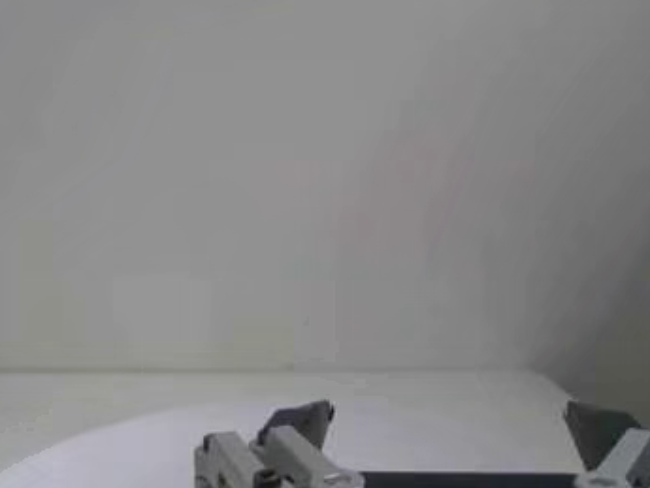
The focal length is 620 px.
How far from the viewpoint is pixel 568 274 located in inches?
26.31

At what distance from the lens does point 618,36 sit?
643 millimetres

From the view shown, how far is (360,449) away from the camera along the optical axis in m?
0.459

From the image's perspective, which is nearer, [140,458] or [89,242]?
[140,458]

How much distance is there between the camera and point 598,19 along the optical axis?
0.642m

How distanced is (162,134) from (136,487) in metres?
0.366

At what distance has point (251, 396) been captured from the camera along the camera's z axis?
0.589 m

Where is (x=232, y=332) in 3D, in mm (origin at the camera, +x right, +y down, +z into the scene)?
(-94, 94, 668)

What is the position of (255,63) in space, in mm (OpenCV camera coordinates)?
(-67, -181, 644)

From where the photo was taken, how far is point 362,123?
65.0 cm

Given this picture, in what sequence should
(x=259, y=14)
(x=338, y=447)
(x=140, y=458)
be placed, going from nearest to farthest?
(x=140, y=458) → (x=338, y=447) → (x=259, y=14)

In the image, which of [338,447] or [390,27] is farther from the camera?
[390,27]

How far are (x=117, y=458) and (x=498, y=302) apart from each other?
42.1cm

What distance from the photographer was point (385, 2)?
638 mm

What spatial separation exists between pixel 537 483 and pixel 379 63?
55.0cm

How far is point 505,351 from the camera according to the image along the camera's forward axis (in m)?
0.675

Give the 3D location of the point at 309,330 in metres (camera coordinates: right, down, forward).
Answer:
(-0.014, 0.093, 0.669)

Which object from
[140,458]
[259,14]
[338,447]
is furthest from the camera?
[259,14]

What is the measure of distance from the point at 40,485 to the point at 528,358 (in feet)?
1.629

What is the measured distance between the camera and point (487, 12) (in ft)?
2.100

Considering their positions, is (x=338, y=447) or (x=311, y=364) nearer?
(x=338, y=447)

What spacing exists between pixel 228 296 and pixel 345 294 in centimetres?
12.1

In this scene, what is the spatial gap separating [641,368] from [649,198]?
0.660 feet
